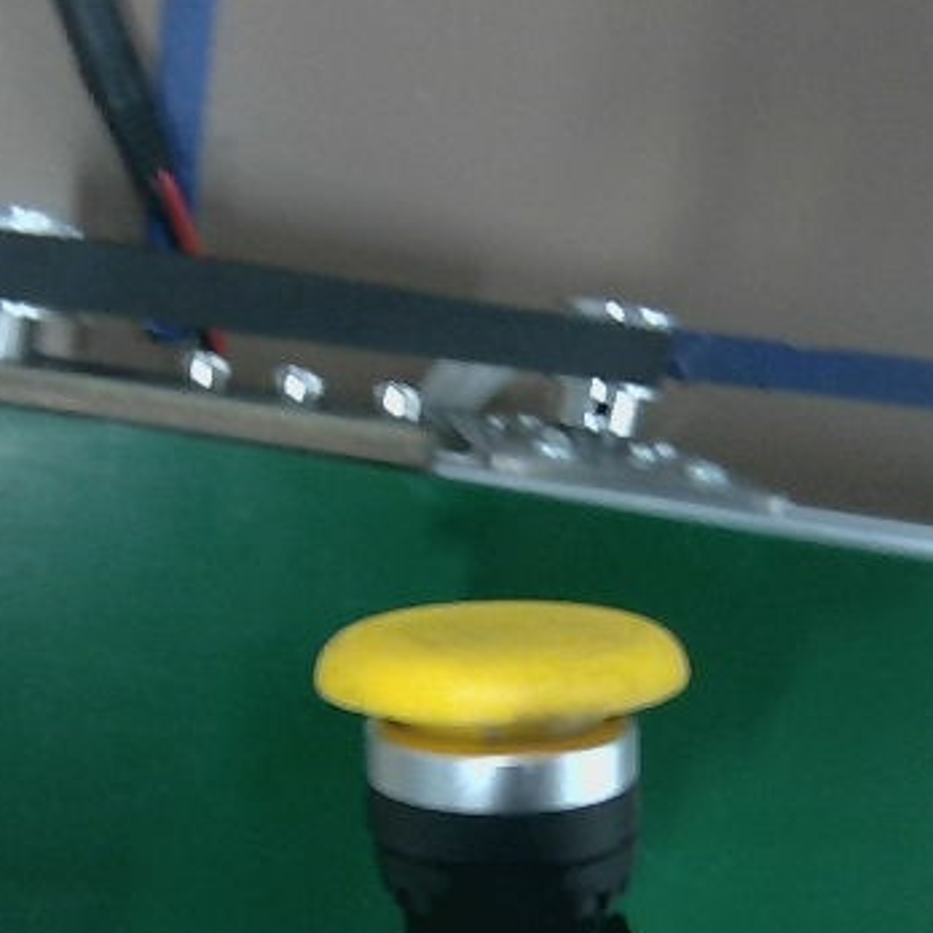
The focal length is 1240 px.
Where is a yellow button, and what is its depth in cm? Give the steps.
Location: (500, 668)
Edges: (317, 668), (687, 668)
Apparent size = 687 - 317 = 370 px
True size ~ 4.3 cm
Distance = focal length * true size / apparent size = 1240 * 4.3 / 370 = 14.4 cm
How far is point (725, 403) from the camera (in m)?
0.254
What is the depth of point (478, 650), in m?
0.140
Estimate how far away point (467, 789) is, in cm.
13.8
